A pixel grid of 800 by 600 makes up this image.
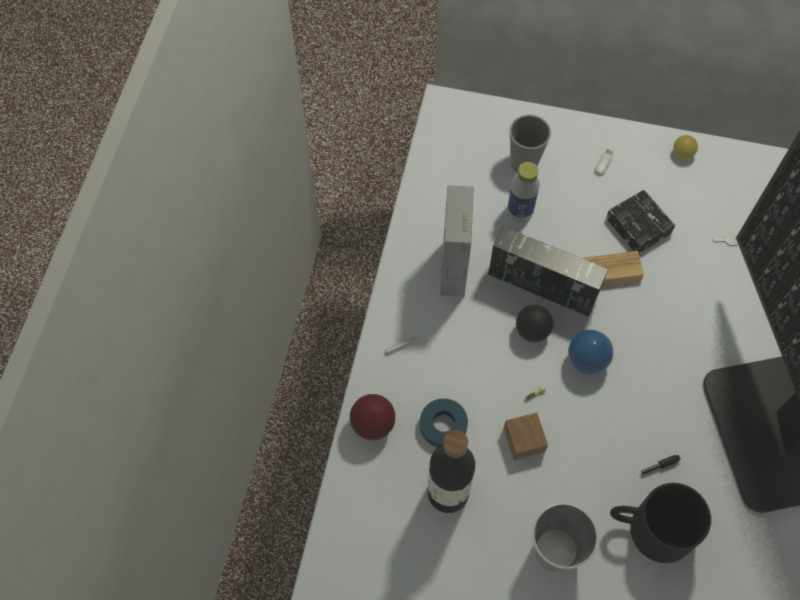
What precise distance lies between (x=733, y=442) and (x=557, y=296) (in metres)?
0.333

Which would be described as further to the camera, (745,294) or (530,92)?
(530,92)

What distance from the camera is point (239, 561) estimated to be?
2070mm

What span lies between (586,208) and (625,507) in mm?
516

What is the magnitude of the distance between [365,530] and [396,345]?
0.283 m

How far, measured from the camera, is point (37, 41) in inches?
104.25

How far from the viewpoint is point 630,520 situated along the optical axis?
1.424 meters

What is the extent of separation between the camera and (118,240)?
3.836 ft

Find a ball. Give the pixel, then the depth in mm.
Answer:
[534, 323], 1523 mm

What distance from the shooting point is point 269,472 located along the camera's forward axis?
2150mm

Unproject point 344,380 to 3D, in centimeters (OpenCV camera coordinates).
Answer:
(-12.1, 17.5, 224.0)

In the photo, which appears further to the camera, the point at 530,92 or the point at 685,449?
the point at 530,92

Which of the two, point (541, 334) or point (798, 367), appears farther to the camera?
point (541, 334)

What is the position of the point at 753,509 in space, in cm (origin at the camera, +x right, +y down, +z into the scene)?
(49.8, 29.5, 144.9)

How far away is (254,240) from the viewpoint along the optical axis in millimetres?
1783

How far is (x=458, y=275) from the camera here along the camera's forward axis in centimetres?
153.8

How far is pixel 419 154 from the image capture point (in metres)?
1.718

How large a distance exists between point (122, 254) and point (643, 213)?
840 millimetres
